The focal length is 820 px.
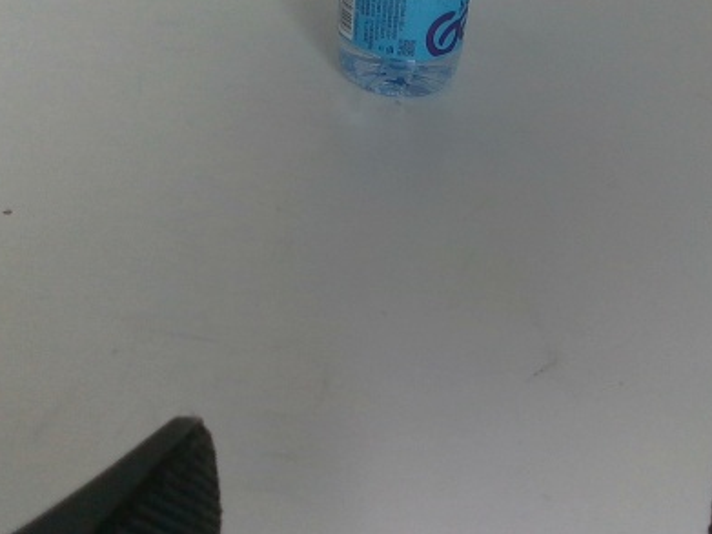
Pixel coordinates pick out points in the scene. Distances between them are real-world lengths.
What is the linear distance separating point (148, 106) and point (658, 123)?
27.1 centimetres

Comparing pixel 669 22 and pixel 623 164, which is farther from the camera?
pixel 669 22

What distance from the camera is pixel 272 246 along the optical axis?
0.338m

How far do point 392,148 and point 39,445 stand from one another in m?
0.216

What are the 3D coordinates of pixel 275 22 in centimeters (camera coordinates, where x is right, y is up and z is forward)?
(-4.7, 14.5, 49.4)

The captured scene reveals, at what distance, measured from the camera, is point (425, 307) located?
0.318m

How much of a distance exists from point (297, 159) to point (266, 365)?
0.131 meters

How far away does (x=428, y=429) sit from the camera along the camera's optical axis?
273mm

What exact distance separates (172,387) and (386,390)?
0.072 meters

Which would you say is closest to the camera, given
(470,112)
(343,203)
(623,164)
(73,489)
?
(73,489)

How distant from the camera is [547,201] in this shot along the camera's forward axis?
37.9 cm

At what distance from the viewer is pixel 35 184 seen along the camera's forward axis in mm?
356

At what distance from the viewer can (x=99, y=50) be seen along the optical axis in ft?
1.478

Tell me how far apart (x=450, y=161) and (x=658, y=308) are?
12.5 centimetres

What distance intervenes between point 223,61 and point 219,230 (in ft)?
0.489

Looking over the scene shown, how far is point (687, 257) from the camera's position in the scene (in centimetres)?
35.5

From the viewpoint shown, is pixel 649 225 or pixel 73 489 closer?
pixel 73 489

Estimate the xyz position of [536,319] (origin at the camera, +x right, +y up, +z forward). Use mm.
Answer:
(70, -21, 317)

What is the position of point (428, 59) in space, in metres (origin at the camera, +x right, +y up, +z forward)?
(0.036, 0.104, 0.410)

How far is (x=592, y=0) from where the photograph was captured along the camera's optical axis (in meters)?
0.568

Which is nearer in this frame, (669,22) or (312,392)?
(312,392)

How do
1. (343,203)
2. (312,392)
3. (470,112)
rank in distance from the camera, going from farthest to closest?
(470,112)
(343,203)
(312,392)

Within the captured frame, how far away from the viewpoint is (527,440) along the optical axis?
0.272m
